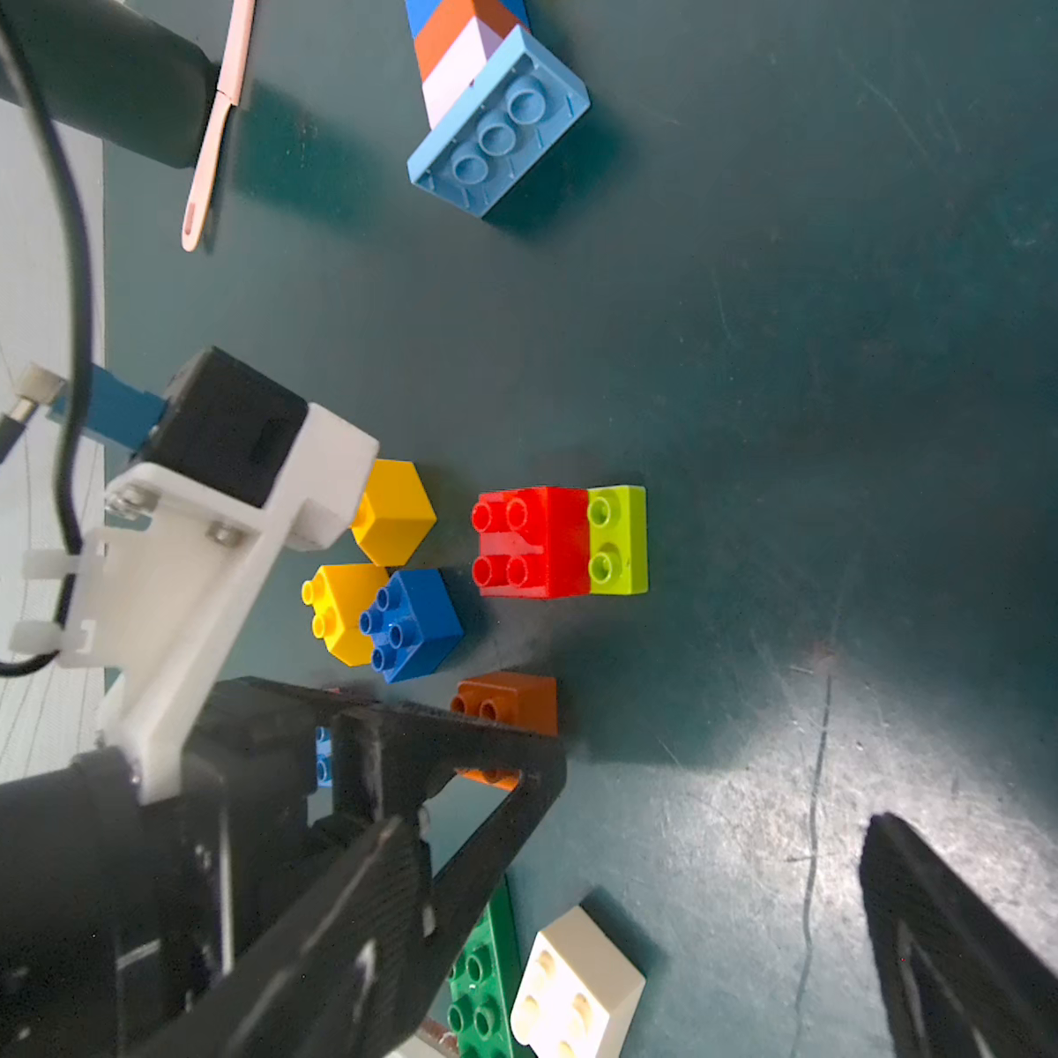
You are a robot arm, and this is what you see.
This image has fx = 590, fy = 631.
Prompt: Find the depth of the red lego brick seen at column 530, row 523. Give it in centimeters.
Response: 18.7

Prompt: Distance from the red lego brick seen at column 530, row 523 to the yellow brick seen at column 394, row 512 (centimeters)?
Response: 8.7

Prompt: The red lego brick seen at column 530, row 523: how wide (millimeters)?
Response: 38

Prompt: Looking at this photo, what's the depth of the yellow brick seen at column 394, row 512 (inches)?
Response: 9.6

